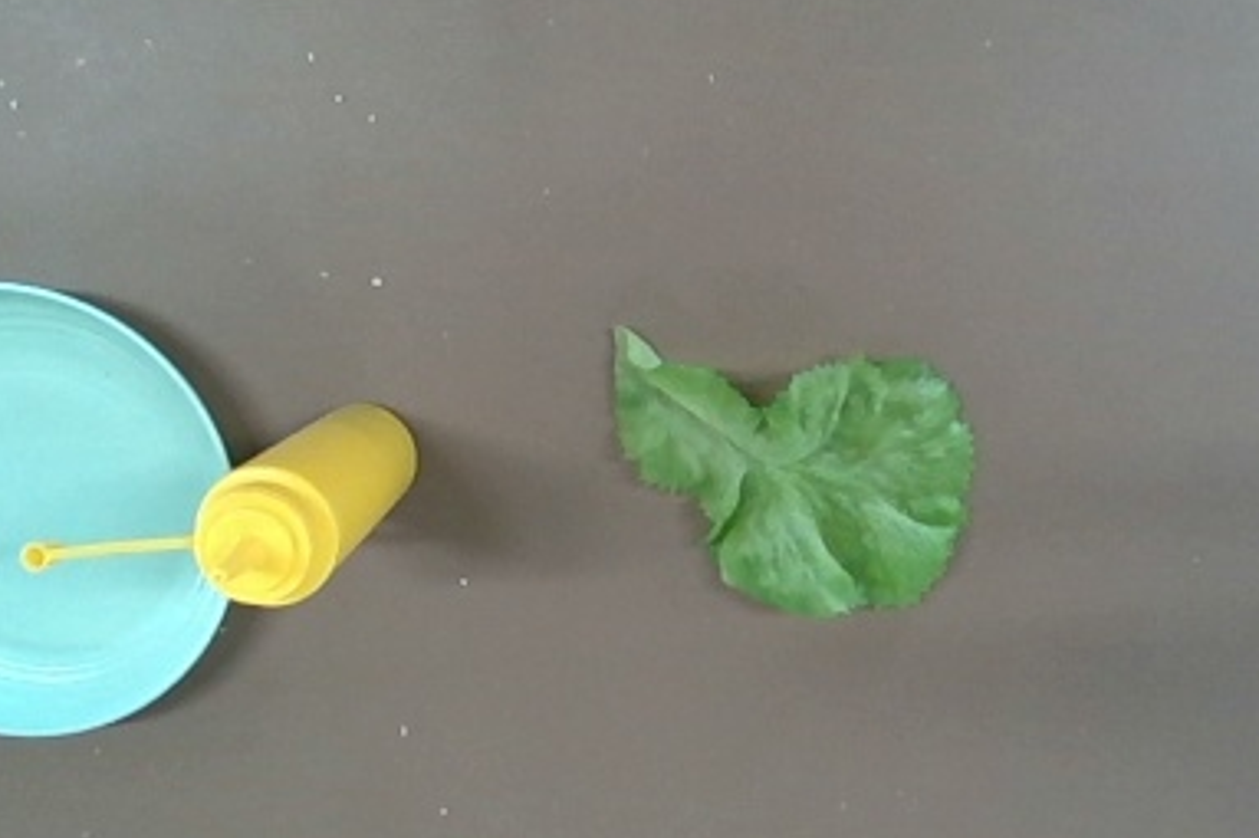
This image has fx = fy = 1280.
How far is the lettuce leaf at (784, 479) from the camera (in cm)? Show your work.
Actual size ≈ 14.6 cm
Opposite edges: (629, 464), (966, 498)
Apparent size = sqrt((966 - 629)^2 + (498 - 464)^2) = 339 px
Distance = focal length * actual size / apparent size = 1280 * 14.6 / 339 = 55.1 cm
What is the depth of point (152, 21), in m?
0.524
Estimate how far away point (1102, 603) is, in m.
0.558
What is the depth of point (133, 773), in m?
0.583
